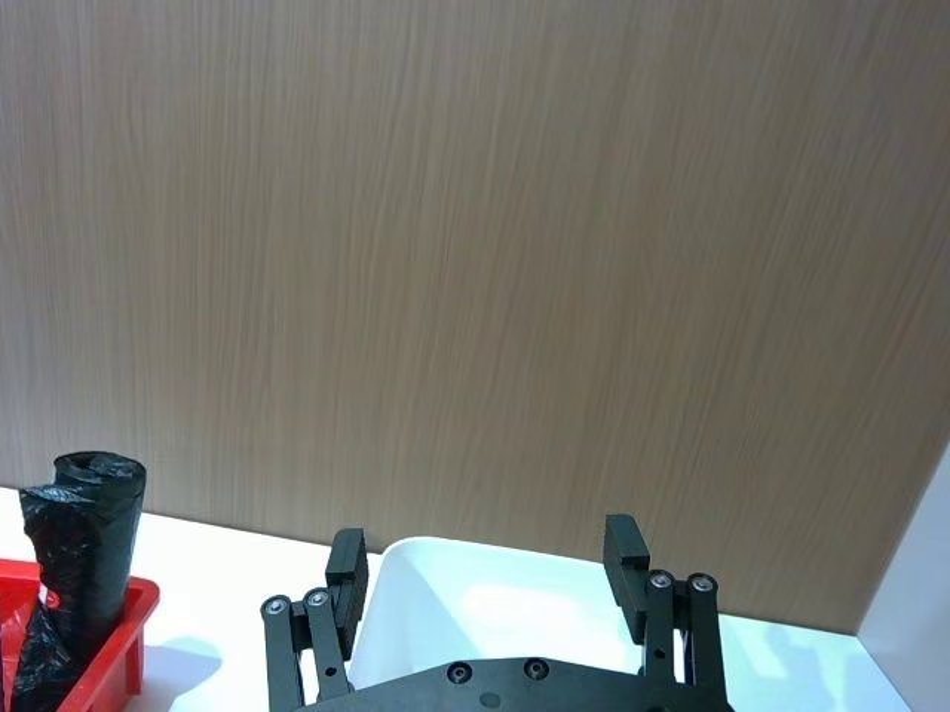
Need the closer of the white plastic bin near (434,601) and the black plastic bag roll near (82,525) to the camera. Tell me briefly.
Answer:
The nearer one is the black plastic bag roll.
